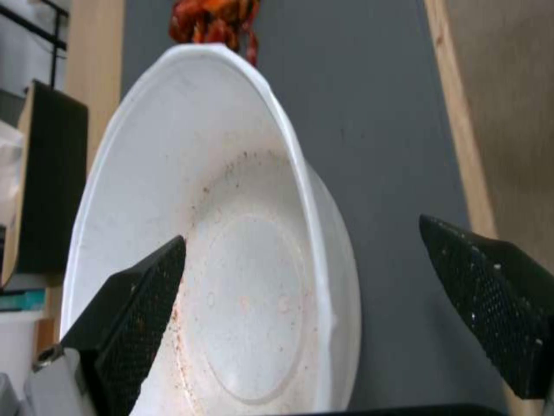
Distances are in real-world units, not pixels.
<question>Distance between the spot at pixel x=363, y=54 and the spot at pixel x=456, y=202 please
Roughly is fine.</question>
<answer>10 centimetres</answer>
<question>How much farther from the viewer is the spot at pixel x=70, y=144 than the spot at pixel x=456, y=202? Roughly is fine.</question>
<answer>26 centimetres</answer>
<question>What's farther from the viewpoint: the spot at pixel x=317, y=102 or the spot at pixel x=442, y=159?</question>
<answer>The spot at pixel x=317, y=102</answer>
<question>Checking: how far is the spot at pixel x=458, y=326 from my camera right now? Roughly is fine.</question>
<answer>17 centimetres</answer>
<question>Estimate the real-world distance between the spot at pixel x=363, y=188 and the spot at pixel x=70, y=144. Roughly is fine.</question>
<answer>45 centimetres</answer>
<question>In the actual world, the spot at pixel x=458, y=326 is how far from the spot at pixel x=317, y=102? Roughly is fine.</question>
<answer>15 centimetres</answer>
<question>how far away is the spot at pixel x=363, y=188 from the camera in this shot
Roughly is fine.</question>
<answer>21 centimetres</answer>
